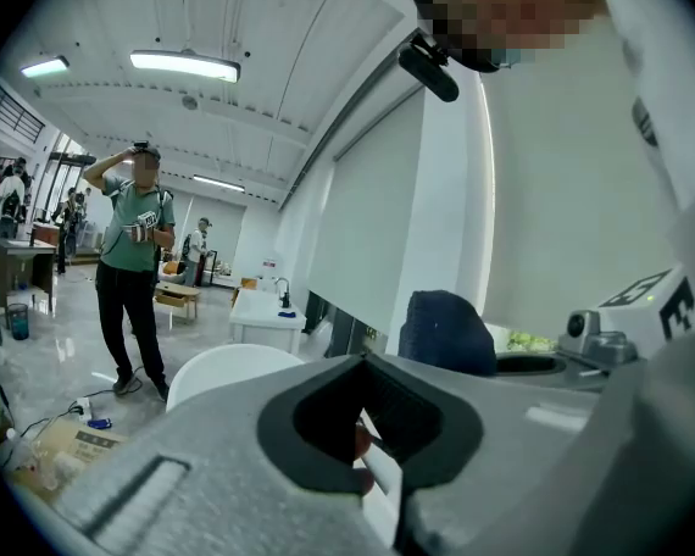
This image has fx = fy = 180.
the spot at pixel (329, 282) depth - 1.41 m
viewer distance to the spot at pixel (250, 115) - 1.69 m
Distance (the spot at pixel (283, 122), the spot at pixel (210, 215)) - 2.73 m
3D dist the spot at pixel (251, 112) to the spot at pixel (329, 282) - 2.36 m
